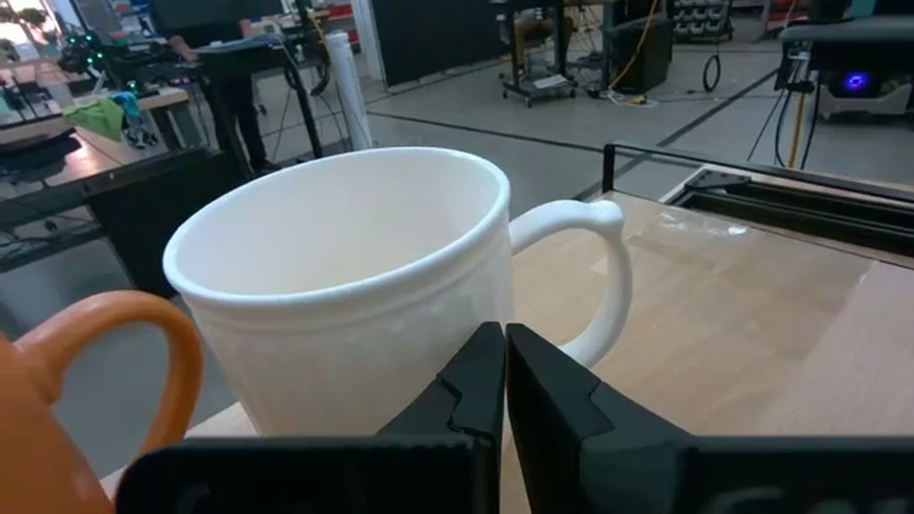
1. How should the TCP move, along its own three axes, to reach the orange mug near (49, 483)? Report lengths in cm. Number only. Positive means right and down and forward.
-8.0, +0.7, -3.6
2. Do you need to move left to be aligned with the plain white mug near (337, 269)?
Yep
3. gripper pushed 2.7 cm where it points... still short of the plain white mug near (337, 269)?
Yep
